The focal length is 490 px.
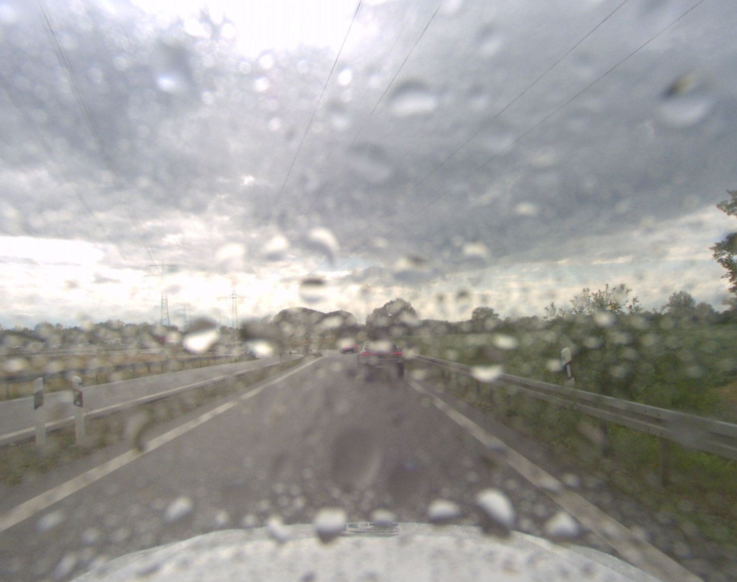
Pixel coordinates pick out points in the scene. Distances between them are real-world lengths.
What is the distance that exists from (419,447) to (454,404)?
15.0 feet

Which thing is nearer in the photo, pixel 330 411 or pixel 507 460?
pixel 507 460

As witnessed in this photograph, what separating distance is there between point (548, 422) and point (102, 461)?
21.6 feet

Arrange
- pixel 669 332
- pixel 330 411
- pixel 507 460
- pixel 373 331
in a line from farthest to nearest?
pixel 373 331 > pixel 669 332 > pixel 330 411 > pixel 507 460

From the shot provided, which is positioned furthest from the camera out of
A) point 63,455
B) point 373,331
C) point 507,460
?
point 373,331

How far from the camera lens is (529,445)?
6.98 metres

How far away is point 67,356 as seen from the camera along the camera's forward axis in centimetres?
733

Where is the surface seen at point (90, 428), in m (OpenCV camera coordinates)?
(-4.32, 2.11, 7.28)

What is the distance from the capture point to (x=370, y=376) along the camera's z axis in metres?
17.2

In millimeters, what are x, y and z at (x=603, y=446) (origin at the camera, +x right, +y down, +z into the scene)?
(3124, 2059, 6515)

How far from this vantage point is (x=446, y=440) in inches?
282

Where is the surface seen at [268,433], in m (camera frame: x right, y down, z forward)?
(-1.64, 2.27, 7.67)

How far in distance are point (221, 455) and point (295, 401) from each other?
572cm

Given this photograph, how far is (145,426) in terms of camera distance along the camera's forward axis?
27.9 ft

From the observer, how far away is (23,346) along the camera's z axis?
712 cm

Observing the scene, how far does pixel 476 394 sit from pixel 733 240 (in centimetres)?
5385

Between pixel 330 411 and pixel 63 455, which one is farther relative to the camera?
pixel 330 411

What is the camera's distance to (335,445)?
22.2ft

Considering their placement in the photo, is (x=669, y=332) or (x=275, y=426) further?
(x=669, y=332)

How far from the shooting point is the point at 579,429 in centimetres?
721

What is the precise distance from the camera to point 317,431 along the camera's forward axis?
7903mm

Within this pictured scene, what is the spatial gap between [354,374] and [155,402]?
6.90m

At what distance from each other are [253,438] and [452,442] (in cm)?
302
